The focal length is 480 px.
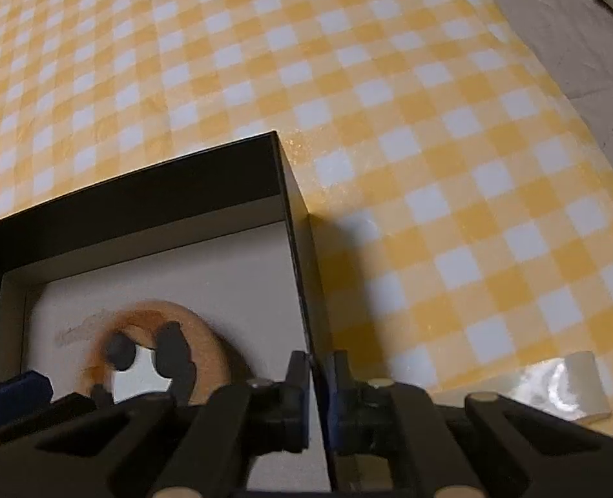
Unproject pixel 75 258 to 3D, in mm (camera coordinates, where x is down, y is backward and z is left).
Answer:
(5, -249, 130)

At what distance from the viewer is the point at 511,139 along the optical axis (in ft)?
0.803

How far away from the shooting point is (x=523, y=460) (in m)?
0.060

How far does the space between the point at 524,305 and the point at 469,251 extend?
0.125ft

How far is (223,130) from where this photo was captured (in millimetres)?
284

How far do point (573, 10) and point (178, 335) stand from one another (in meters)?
0.345

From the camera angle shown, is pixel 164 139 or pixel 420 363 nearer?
pixel 420 363

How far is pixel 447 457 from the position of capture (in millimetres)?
63

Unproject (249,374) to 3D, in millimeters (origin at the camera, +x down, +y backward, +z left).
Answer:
(59, -219, 27)

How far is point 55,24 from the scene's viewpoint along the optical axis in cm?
37.4

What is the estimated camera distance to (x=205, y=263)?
0.249 meters

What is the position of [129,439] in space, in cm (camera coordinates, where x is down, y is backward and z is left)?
(3.0, -6.8, 2.8)

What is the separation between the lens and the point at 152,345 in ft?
0.746

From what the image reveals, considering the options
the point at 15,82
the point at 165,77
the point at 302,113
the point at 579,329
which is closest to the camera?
the point at 579,329

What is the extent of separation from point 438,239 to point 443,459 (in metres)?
0.179

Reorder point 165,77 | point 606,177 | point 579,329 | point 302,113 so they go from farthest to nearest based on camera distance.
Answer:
point 165,77, point 302,113, point 606,177, point 579,329

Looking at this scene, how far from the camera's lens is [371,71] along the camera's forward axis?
28.2cm

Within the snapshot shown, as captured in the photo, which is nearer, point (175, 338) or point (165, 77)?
point (175, 338)

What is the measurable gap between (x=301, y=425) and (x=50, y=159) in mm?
302

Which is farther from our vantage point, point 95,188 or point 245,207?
point 245,207

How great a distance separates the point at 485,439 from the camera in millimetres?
72

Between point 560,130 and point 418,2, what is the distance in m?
0.140

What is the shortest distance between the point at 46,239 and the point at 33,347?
70 mm
